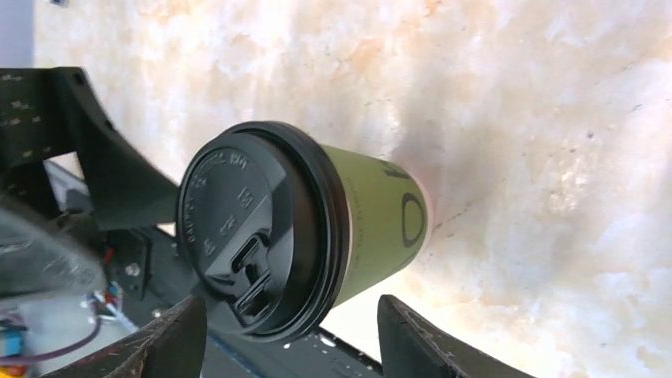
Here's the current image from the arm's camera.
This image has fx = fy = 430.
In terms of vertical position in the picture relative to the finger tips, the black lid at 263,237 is further up.
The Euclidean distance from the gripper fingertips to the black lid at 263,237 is 2.5 cm.
